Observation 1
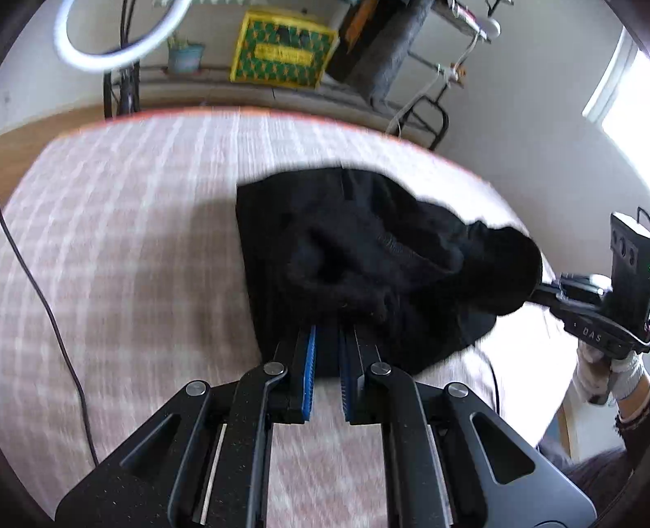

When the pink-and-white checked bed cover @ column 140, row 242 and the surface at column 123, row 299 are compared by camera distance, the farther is the pink-and-white checked bed cover @ column 140, row 242.
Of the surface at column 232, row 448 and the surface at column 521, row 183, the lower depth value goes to the surface at column 232, row 448.
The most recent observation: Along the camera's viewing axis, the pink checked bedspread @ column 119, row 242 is 0.18 m out.
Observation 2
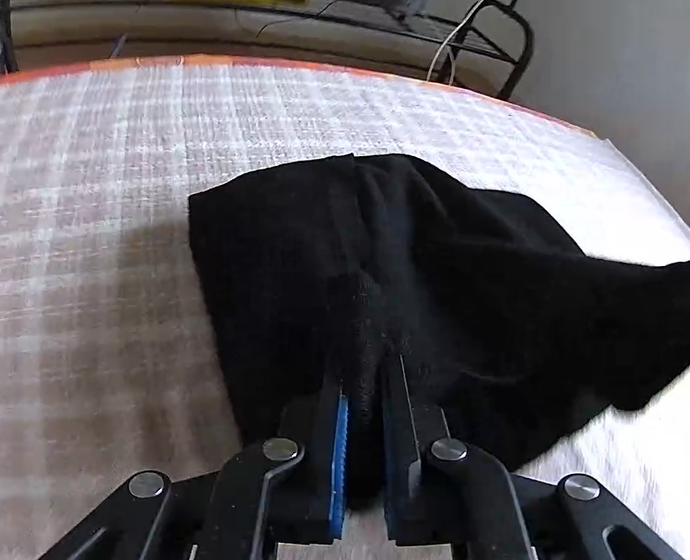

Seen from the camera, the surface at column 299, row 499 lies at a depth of 0.07 m.
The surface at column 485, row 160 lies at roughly 0.43 m from the camera.
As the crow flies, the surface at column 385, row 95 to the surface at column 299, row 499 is 0.46 m.
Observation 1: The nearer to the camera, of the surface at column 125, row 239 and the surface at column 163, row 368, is the surface at column 163, row 368.
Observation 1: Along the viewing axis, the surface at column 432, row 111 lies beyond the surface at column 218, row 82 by 0.52 m.
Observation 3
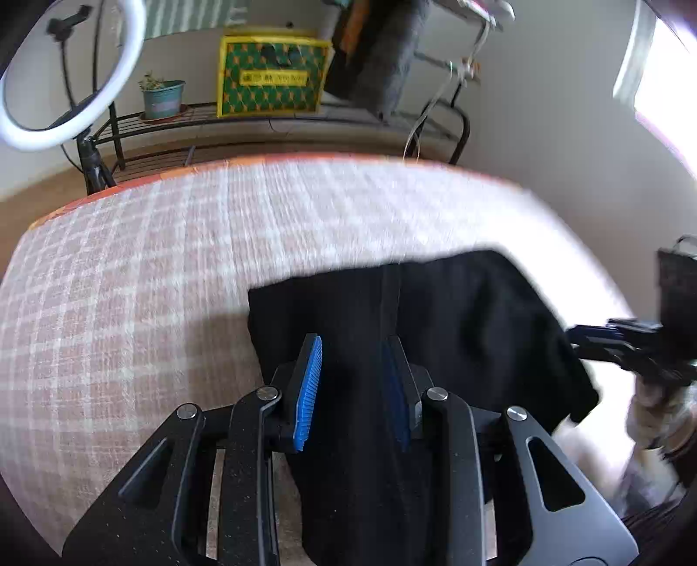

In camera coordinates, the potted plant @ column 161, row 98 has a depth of 0.53 m.
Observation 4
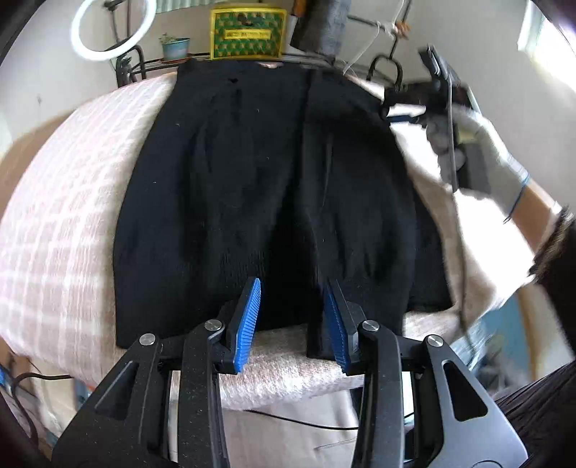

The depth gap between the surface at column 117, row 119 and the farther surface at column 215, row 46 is 0.44 m.
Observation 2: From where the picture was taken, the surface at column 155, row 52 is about 0.95 m away.
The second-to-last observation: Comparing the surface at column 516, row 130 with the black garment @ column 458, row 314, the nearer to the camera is the black garment @ column 458, row 314.
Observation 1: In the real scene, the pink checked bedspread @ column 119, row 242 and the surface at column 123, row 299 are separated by 0.06 m, point to point.
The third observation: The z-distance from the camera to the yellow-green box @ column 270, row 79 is 0.65 m.
